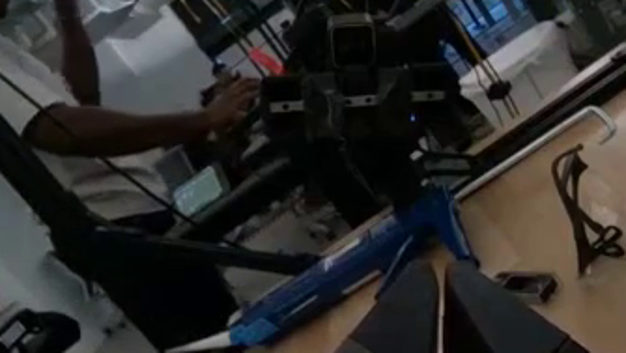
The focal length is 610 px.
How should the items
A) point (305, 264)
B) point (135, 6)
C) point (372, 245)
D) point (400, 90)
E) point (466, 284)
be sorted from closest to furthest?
point (466, 284) < point (400, 90) < point (372, 245) < point (305, 264) < point (135, 6)

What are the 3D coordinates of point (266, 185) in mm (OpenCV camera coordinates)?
(-87, 18, 1205)

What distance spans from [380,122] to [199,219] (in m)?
0.731

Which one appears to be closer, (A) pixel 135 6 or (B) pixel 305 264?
(B) pixel 305 264

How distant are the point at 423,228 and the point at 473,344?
0.597 m

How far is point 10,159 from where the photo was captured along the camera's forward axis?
77.2 cm

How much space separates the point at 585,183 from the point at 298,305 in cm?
35.1

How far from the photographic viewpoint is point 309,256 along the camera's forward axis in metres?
0.779

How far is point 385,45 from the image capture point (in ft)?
2.039

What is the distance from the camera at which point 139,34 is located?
3.969 metres

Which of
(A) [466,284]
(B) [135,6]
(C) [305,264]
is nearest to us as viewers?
(A) [466,284]

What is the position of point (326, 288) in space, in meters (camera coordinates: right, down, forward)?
(0.017, 0.130, 0.710)

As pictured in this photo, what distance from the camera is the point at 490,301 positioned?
8.3 cm

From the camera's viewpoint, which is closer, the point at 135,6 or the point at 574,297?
the point at 574,297

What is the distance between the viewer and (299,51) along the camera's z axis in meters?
0.660

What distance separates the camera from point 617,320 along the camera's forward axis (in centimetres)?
37.2

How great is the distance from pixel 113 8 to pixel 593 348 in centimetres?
398.9

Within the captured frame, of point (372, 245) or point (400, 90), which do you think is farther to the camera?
point (372, 245)

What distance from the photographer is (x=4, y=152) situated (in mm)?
771

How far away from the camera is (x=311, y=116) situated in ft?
1.943

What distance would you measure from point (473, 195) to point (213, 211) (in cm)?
62.5

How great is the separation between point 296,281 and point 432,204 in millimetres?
187

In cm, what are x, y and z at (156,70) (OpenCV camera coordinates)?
(-97.8, -67.4, 400.2)
